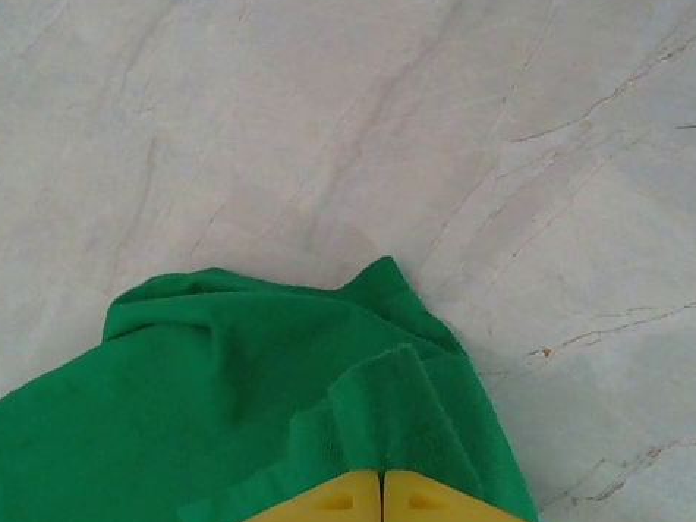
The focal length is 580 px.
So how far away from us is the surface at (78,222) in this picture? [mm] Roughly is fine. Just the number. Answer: 359
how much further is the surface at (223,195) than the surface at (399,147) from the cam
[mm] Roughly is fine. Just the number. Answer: 46
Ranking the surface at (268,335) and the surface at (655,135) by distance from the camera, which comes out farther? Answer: surface at (268,335)
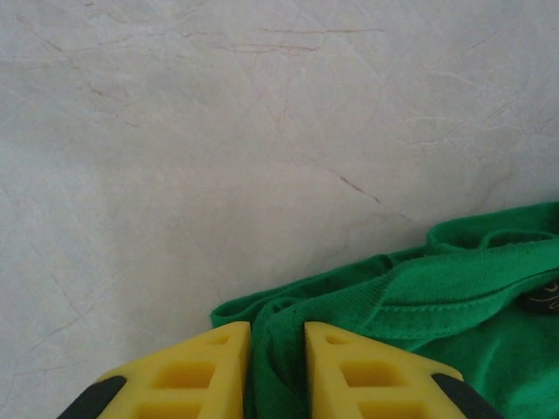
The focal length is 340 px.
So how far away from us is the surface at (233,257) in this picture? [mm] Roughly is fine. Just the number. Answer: 114
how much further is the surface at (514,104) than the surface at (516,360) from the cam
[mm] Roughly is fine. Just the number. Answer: 42
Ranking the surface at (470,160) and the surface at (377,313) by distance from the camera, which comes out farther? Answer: surface at (470,160)
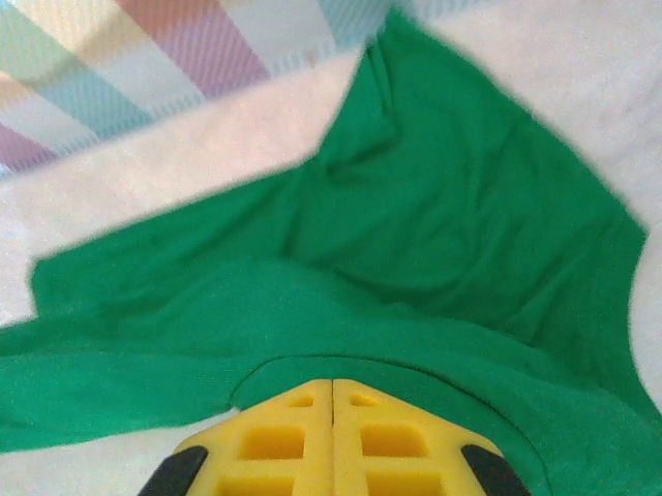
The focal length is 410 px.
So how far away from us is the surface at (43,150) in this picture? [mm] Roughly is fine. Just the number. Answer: 572
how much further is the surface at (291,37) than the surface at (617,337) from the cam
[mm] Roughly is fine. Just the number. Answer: 165
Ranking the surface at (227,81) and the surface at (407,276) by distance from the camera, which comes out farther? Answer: surface at (227,81)
